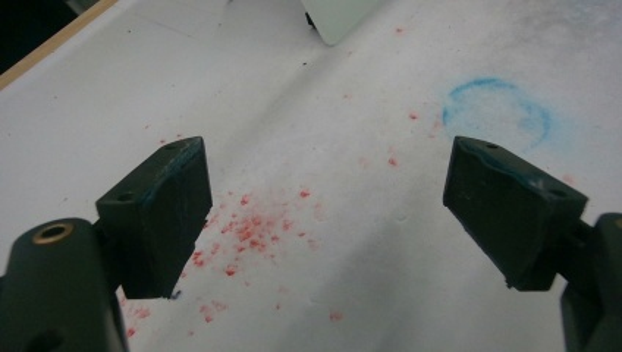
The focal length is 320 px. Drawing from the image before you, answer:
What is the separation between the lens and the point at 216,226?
0.131 metres

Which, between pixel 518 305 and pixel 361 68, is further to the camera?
pixel 361 68

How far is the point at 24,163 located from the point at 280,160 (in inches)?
6.24

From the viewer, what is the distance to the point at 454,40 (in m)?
0.152

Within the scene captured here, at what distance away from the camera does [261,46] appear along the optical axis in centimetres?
18.5

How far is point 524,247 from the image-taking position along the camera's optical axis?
0.068 metres

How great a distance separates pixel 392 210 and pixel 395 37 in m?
0.096

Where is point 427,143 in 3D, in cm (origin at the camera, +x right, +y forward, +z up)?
(4.7, 12.7, 1.3)

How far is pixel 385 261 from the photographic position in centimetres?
10.8

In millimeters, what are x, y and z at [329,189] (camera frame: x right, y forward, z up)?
(8, 127, -6)

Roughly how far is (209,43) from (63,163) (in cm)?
10.8

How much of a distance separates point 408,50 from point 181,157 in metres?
0.122

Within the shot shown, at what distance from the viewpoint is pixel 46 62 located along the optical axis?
0.777ft

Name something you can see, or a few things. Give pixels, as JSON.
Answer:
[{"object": "smudgy blue ring", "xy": [498, 110]}]

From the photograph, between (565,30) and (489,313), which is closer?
(489,313)

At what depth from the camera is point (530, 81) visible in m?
0.130

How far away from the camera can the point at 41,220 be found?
0.513ft

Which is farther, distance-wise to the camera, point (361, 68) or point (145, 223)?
point (361, 68)
